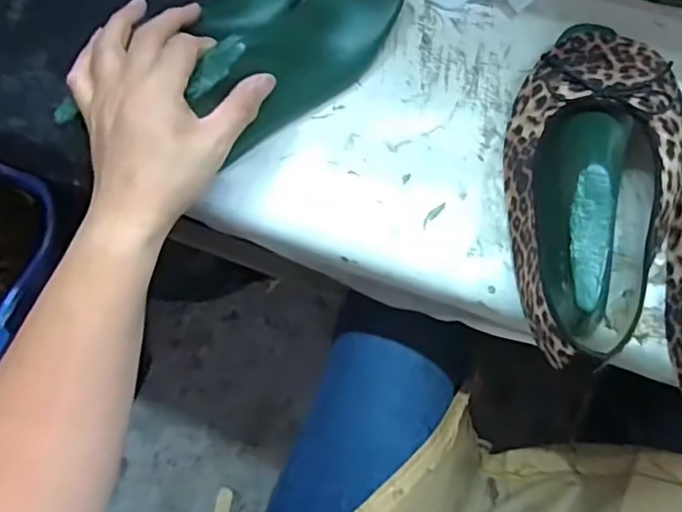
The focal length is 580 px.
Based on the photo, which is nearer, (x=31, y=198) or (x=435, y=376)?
(x=435, y=376)

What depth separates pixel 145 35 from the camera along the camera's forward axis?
0.406 m

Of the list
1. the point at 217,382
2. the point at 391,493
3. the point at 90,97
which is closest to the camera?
the point at 90,97

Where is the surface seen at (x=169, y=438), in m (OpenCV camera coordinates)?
(-0.286, 0.304, 1.133)

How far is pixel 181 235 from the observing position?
46.48 inches

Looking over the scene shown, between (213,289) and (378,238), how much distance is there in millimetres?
910

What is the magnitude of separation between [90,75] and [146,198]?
10.5cm

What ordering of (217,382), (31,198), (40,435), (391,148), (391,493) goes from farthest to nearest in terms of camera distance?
(217,382) → (31,198) → (391,493) → (391,148) → (40,435)

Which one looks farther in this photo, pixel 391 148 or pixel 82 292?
pixel 391 148

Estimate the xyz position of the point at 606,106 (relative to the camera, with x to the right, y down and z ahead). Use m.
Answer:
(0.189, -0.106, 0.379)

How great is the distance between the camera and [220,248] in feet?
3.987

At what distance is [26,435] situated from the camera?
0.367 meters

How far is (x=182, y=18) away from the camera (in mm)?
419

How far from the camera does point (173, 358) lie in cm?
123.8

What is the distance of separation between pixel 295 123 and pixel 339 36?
7.8 centimetres

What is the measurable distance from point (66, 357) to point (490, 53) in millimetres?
369

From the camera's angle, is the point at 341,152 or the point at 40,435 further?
the point at 341,152

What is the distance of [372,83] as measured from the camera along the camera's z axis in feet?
1.527

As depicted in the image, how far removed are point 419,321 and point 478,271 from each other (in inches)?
5.20

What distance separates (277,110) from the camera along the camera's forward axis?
1.478ft

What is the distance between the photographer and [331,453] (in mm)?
517

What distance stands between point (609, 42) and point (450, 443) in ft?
1.175

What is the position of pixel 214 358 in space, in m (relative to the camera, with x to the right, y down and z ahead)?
(-0.239, 0.188, 1.245)
